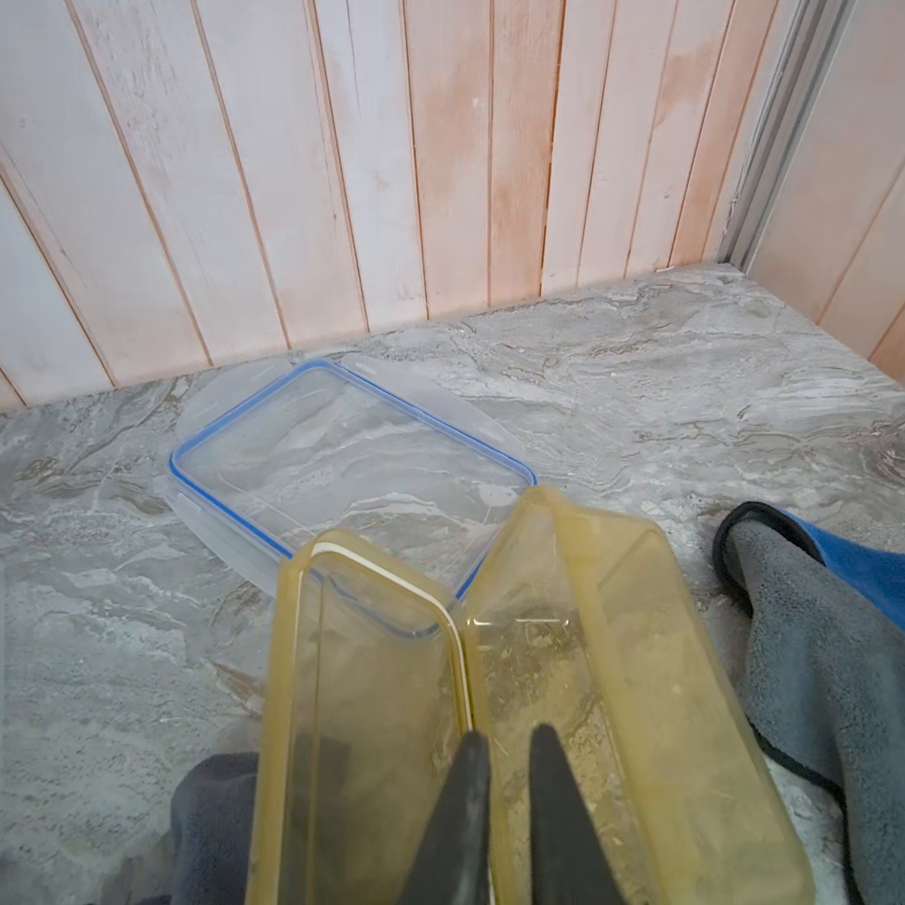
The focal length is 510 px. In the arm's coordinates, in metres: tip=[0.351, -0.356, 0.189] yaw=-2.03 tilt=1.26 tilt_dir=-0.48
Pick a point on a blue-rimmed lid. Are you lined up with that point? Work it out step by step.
Blue-rimmed lid: at (323, 454)
Going straight down, the gripper lands at: (487, 896)
Gap right in the picture ≈ -0.130 m
Gap up in the picture ≈ 0.239 m
Picture right, in the arm's axes = (cos(yaw), sin(yaw)) = (cos(-2.03), sin(-2.03)) = (-0.443, -0.896)
Picture up, in the arm's axes = (-sin(yaw), cos(yaw)) = (0.896, -0.443)
Move = gap right · picture right + gap up · picture up = -0.130 · (-0.443, -0.896) + 0.239 · (0.896, -0.443) = (0.272, 0.011) m
Target = tip + move = (0.351, -0.356) + (0.272, 0.011) = (0.623, -0.345) m
Length of the move = √(0.272² + 0.011²) = 0.272 m
Lined up (within 0.02 m)? 0.272 ≥ 0.02, so no
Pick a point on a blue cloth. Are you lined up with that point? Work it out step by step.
Blue cloth: at (900, 582)
Going straight down, the gripper lands at: (487, 896)
Gap right in the picture ≈ 0.250 m
Gap up in the picture ≈ 0.140 m
Picture right, in the arm's axes = (cos(yaw), sin(yaw)) = (cos(-2.03), sin(-2.03)) = (-0.443, -0.896)
Picture up, in the arm's axes = (-sin(yaw), cos(yaw)) = (0.896, -0.443)
Move = gap right · picture right + gap up · picture up = 0.250 · (-0.443, -0.896) + 0.140 · (0.896, -0.443) = (0.015, -0.286) m
Target = tip + move = (0.351, -0.356) + (0.015, -0.286) = (0.366, -0.642) m
Length of the move = √(0.015² + (-0.286)²) = 0.286 m
Lined up (within 0.02 m)? 0.286 ≥ 0.02, so no
